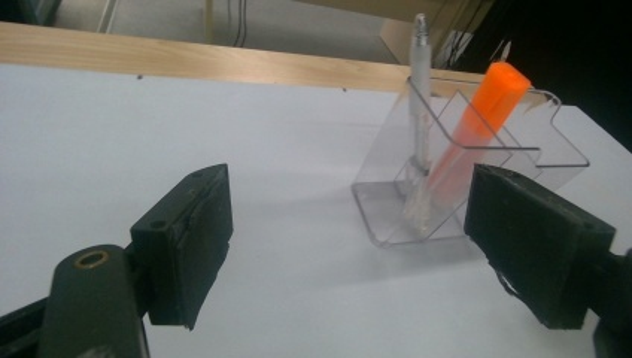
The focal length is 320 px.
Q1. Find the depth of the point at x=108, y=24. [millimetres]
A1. 1499 mm

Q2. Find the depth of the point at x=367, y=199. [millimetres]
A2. 255 mm

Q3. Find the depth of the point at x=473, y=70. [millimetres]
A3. 1420 mm

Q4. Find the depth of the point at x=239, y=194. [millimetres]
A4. 230 mm

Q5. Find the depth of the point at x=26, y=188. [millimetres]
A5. 192 mm

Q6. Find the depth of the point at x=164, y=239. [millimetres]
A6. 62 mm

